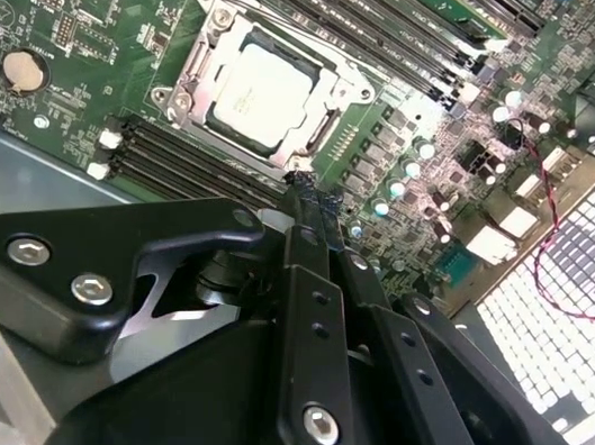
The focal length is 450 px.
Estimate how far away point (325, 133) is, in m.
0.241
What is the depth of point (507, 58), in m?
0.224
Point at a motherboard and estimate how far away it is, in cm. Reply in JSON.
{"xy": [399, 84], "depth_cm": 23.2}
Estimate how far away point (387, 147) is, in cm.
24.7
